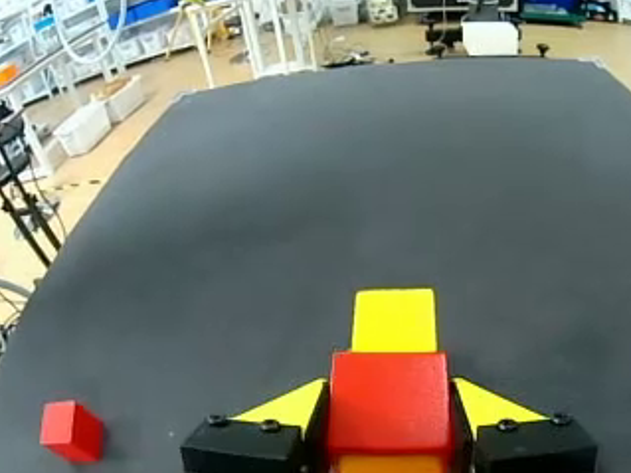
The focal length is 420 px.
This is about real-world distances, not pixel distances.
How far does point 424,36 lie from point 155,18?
2.796 metres

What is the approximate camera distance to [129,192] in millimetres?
449

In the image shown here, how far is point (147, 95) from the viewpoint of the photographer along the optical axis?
10.358ft

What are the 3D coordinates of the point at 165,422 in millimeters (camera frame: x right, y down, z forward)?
(-100, 114, 234)

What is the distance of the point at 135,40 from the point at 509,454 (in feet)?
16.108

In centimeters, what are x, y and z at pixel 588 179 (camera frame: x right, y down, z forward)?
(23.3, -5.1, 30.4)

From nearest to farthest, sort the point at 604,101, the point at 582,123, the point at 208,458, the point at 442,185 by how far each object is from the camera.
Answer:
the point at 208,458 → the point at 442,185 → the point at 582,123 → the point at 604,101

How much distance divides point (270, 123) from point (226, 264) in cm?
22.7

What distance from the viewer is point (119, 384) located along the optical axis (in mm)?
262

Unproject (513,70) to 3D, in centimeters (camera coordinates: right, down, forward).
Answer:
(26.0, -23.1, 49.2)

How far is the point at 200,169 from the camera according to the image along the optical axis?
0.447 meters

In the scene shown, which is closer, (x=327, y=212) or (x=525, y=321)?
(x=525, y=321)

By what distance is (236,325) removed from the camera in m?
0.279

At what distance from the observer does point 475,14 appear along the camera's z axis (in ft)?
6.709

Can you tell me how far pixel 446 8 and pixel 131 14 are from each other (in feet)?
10.407

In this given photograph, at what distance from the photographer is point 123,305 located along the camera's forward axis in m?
0.318

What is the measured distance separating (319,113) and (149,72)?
156.01 inches

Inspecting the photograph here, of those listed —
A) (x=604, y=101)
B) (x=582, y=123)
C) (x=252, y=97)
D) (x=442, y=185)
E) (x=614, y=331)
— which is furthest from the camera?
(x=252, y=97)

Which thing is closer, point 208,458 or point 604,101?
point 208,458

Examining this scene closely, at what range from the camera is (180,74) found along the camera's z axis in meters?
3.351

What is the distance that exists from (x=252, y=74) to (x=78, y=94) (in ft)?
6.919

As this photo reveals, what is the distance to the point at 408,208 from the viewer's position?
0.326 metres

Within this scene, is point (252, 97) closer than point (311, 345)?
No
